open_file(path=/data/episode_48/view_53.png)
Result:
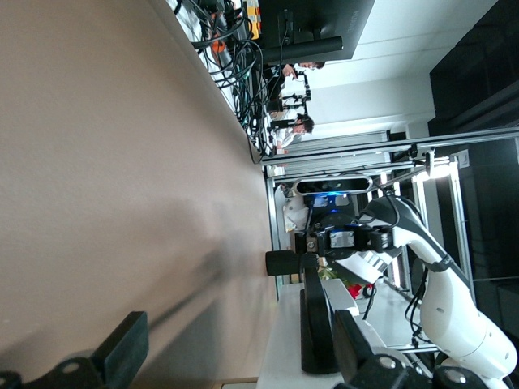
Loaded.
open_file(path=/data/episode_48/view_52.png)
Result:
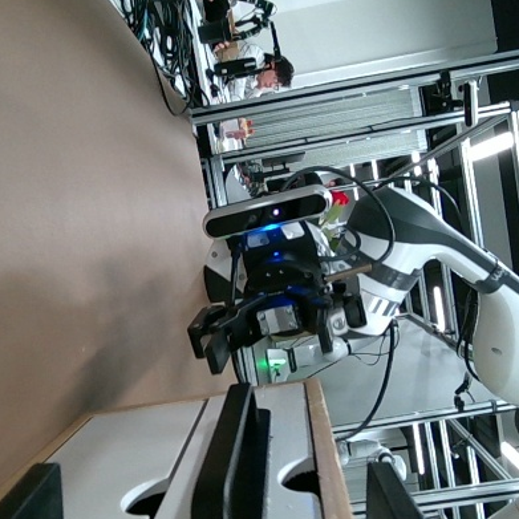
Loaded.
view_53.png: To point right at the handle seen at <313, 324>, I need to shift 5.7 centimeters right and 6.2 centimeters down.
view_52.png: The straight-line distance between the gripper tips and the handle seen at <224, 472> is 3.7 centimeters.
